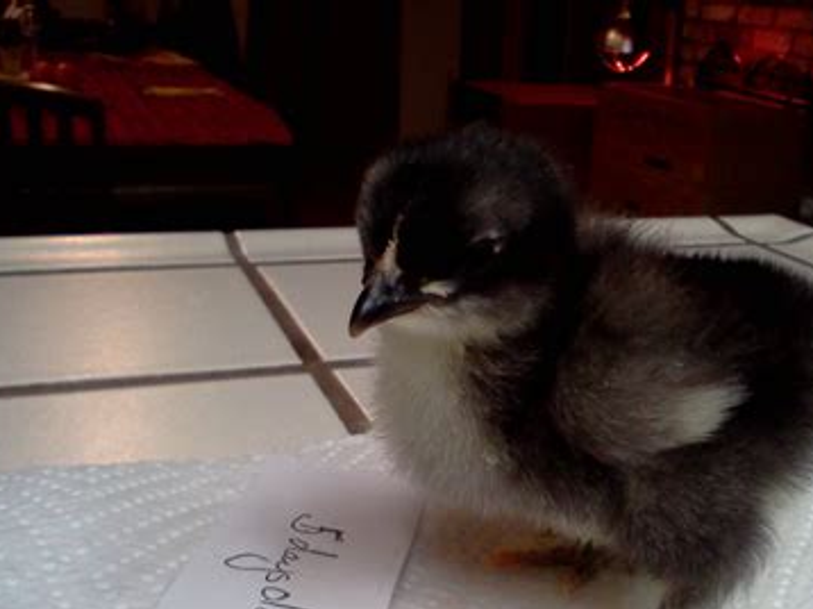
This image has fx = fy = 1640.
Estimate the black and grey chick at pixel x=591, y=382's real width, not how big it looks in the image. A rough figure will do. 0.05 m
